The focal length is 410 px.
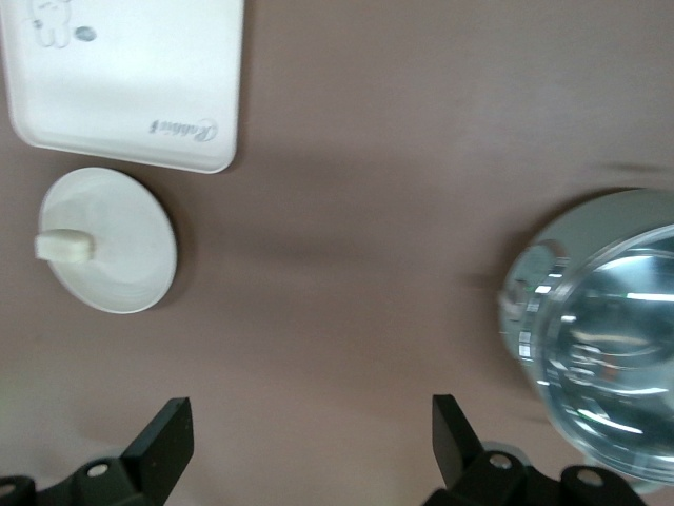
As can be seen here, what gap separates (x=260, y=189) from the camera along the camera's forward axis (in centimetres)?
49.9

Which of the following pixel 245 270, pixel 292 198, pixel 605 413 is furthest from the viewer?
pixel 245 270

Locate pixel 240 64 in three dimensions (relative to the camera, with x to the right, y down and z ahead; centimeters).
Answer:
(-11.3, -21.6, 46.1)

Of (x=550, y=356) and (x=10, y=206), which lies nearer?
(x=550, y=356)

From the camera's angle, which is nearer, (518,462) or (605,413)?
(518,462)

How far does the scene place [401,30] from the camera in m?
0.420

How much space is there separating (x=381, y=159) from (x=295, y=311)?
0.735 feet

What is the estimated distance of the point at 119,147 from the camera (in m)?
0.518

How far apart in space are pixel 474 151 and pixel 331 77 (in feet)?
0.577

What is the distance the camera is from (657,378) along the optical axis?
1.353 feet

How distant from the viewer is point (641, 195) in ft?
1.224

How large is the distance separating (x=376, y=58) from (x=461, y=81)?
93 millimetres

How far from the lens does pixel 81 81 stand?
0.502 metres

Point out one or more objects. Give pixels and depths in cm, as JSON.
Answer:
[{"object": "bun", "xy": [65, 246], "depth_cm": 52.7}]

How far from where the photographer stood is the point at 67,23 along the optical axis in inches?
19.05

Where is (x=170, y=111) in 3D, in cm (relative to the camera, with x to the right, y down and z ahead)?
(-20.5, -17.3, 48.9)

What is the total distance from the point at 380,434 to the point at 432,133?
0.404 m

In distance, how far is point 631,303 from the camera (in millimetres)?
406
